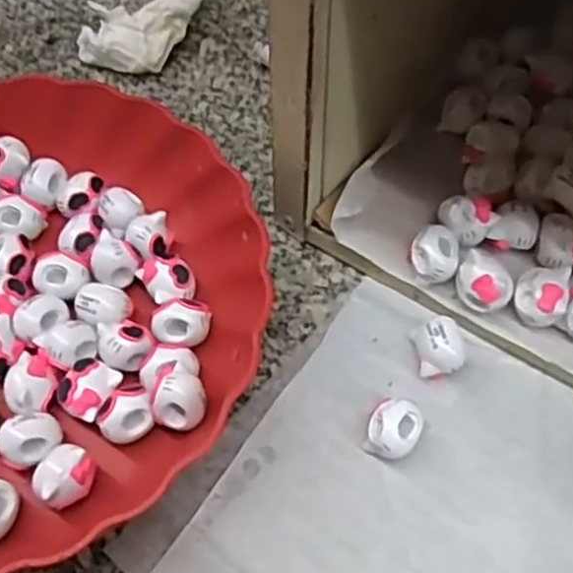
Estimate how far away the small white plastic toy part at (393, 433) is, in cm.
32.0
